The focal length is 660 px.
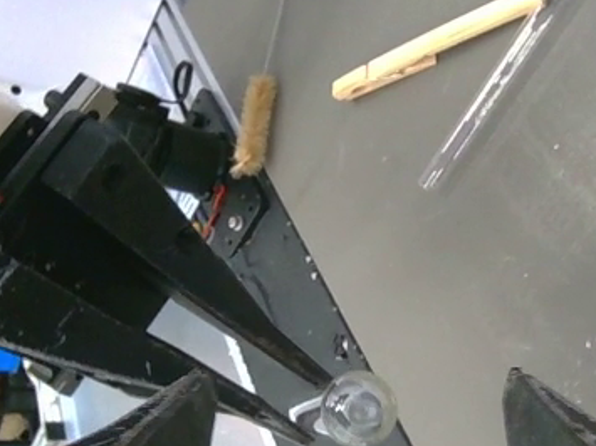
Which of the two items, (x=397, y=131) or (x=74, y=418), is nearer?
(x=397, y=131)

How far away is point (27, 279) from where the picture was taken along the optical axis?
17.7 cm

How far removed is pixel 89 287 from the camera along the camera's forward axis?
0.683 ft

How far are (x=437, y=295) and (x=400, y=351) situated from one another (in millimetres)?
47

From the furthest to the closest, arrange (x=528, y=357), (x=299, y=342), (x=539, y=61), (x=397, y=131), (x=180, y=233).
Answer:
(x=299, y=342) > (x=397, y=131) > (x=539, y=61) > (x=528, y=357) > (x=180, y=233)

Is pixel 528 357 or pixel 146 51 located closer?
pixel 528 357

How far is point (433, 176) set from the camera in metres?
0.43

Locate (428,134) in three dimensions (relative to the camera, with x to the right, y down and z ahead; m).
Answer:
(0.088, -0.058, 0.443)

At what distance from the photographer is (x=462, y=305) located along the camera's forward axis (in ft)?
1.28

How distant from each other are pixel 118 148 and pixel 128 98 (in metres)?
0.40

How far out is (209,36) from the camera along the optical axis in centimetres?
75.1

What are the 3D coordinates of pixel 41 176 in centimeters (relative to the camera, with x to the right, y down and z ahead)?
(-6.7, -1.1, 18.4)

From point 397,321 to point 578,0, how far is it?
22.1cm

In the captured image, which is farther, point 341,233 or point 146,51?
point 146,51

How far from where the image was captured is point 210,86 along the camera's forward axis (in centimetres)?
72.3

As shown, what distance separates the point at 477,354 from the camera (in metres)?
0.37

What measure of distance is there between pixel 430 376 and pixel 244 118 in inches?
12.17

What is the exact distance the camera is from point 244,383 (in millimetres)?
563

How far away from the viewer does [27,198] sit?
0.18 m

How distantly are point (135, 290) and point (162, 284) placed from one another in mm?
15

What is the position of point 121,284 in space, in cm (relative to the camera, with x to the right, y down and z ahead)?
(-5.5, 2.0, 21.5)

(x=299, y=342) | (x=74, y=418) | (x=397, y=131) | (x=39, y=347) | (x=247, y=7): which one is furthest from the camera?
(x=74, y=418)

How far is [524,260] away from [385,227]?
0.402 feet
